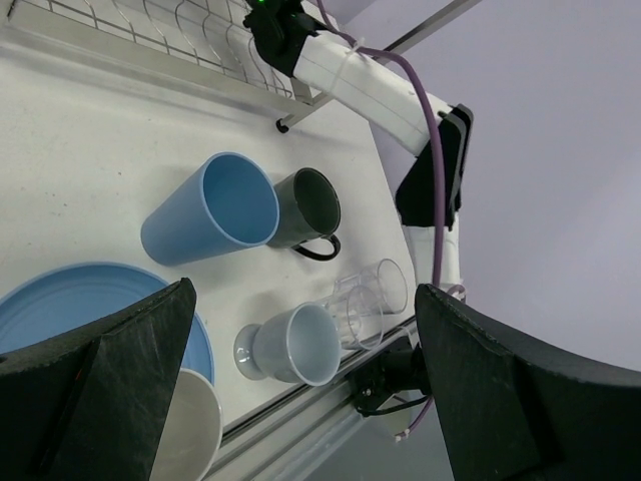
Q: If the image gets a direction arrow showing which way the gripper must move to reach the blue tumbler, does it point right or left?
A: left
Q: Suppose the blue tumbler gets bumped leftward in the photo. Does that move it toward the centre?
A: no
